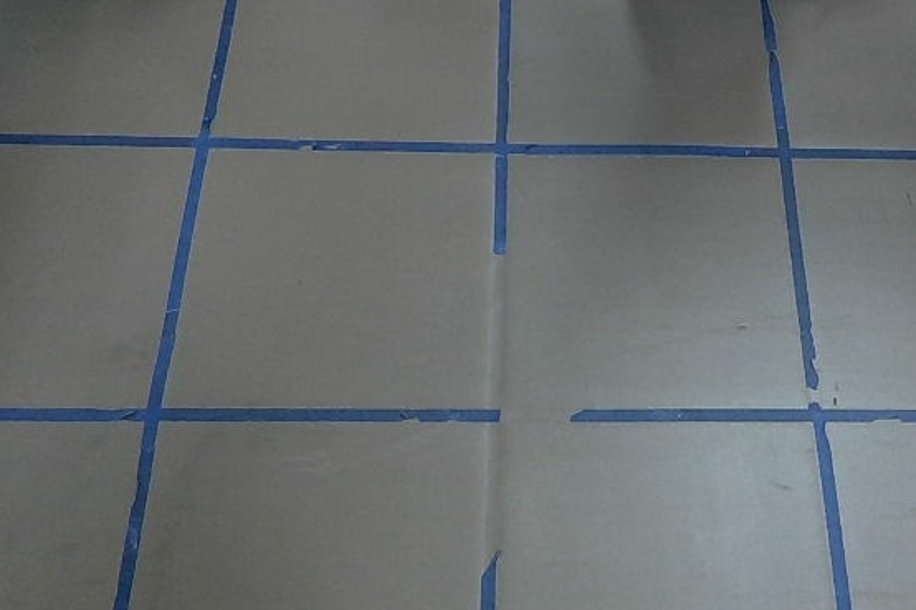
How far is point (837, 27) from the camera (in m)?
1.049
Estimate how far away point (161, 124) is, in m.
0.965
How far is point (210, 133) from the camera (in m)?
0.967
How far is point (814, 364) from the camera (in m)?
0.884
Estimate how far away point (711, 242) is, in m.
0.936
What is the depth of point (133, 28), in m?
1.018
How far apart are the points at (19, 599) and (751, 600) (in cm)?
49.4
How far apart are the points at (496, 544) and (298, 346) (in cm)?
21.6
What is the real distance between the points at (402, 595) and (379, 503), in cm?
6.8
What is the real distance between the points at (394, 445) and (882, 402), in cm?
36.6
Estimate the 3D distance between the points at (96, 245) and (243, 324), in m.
0.140
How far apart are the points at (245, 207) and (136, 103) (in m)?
0.146
